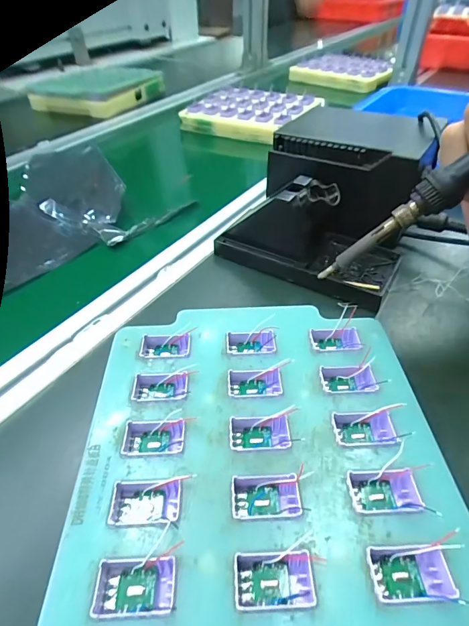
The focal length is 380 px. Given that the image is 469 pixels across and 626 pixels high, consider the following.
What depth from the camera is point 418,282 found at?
1.055 ft

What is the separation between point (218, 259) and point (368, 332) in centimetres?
16.7

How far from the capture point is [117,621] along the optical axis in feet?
0.47

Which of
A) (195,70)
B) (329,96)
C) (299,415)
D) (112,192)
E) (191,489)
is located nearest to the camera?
(191,489)

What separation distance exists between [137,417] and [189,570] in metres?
0.08

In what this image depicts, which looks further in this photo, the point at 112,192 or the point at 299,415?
the point at 112,192

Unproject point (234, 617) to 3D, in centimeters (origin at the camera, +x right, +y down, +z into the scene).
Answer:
(0.0, 11.5, 14.2)

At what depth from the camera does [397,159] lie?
12.02 inches

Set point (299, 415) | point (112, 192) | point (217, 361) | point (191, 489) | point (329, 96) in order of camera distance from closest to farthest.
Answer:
point (191, 489)
point (299, 415)
point (217, 361)
point (112, 192)
point (329, 96)

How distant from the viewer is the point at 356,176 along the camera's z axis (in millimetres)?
330

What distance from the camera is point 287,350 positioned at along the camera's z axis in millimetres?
239

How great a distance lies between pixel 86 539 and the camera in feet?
0.53

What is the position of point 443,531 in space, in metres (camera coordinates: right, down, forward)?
(0.089, 0.093, 0.161)

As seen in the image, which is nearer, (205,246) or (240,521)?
(240,521)

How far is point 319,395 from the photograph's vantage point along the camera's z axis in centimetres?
21.7

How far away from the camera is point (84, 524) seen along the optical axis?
0.17 meters

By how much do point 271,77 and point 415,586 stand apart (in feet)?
3.62

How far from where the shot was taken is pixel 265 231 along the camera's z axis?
1.114 feet

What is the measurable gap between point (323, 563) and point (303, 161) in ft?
1.04

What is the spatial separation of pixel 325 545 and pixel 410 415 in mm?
81

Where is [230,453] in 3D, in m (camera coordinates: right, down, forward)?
(-0.002, 0.070, 0.189)

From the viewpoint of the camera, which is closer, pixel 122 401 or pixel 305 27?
pixel 122 401

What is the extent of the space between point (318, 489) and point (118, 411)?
11.2cm
